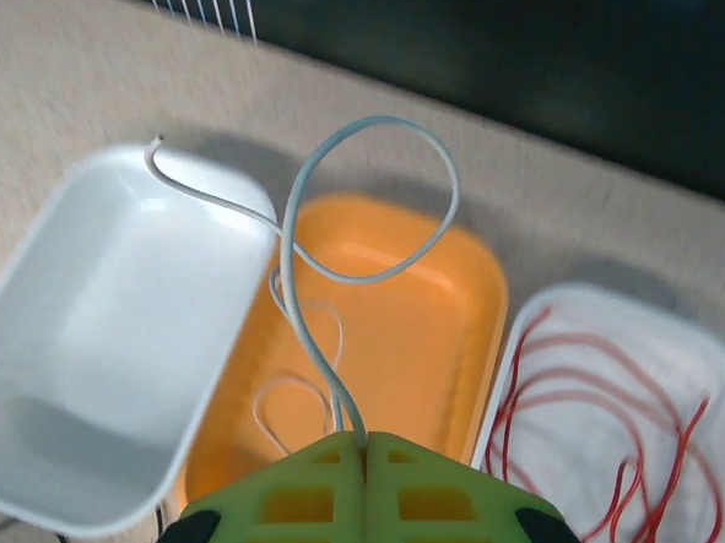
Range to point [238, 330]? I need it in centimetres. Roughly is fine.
~30cm.
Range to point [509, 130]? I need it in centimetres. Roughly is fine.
~45cm.
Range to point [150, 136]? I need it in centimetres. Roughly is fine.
~43cm.
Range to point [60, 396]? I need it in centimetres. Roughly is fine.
~34cm.
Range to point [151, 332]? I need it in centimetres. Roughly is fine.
~36cm.
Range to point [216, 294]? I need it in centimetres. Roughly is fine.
~37cm.
